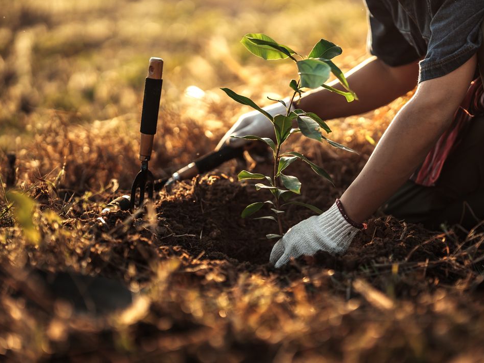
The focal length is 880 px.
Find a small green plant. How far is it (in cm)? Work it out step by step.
Pixel: (284, 123)
Endpoints: (273, 237), (319, 40)
Span in pixels = √((319 − 273)² + (237 − 40)²) = 202 px
True span ≈ 36.7 cm
Depth = focal length × true span / span in pixels = 880 × 36.7 / 202 = 159.9 cm
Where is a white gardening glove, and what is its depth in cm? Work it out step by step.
Pixel: (316, 237)
Endpoints: (270, 254), (361, 225)
Span in pixels = √((361 − 270)² + (254 − 225)²) = 96 px
True span ≈ 18.0 cm
Depth = focal length × true span / span in pixels = 880 × 18.0 / 96 = 165.0 cm
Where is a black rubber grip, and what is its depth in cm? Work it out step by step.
Pixel: (151, 105)
Endpoints: (147, 135), (154, 78)
Span in pixels = √((154 − 147)² + (135 − 78)²) = 57 px
True span ≈ 11.5 cm
Depth = focal length × true span / span in pixels = 880 × 11.5 / 57 = 177.5 cm
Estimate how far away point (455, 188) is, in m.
2.063
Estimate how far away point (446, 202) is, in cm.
208.3
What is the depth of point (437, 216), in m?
2.074
